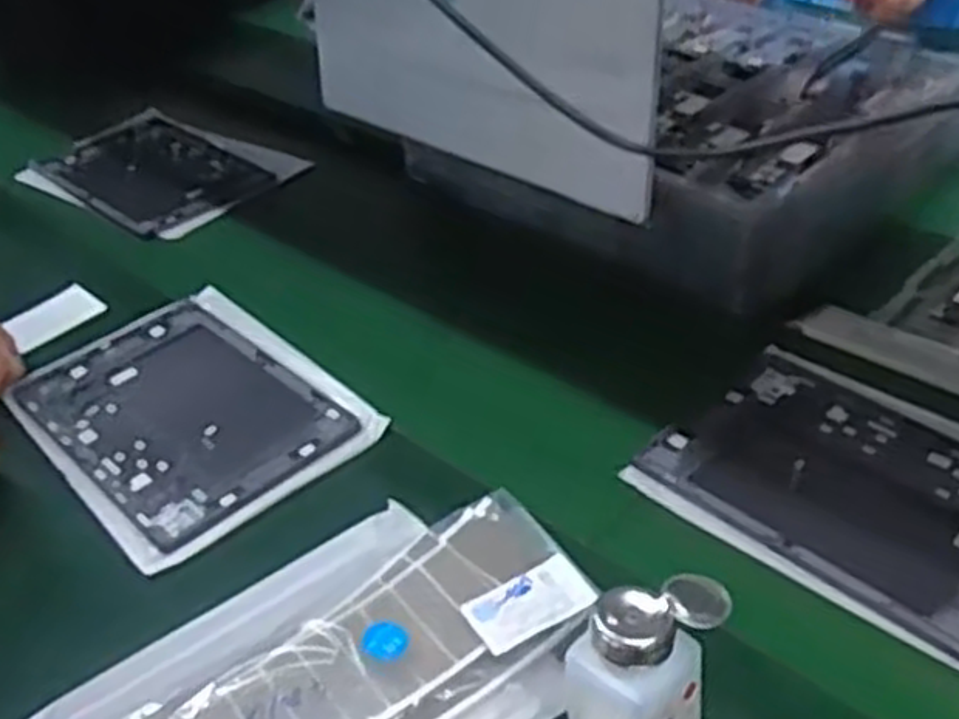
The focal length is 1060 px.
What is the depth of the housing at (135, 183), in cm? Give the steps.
Opposite edges: (22, 173), (279, 183)
True size ≈ 28.4 cm
Apparent size = √((279 − 22)² + (183 − 173)²) = 257 px
Distance from the camera = focal length × true size / apparent size = 1060 × 28.4 / 257 = 117.1 cm
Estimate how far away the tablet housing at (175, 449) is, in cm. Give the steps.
Opposite edges: (6, 402), (387, 427)
True size ≈ 29.4 cm
Apparent size = √((387 − 6)² + (427 − 402)²) = 382 px
Distance from the camera = focal length × true size / apparent size = 1060 × 29.4 / 382 = 81.6 cm
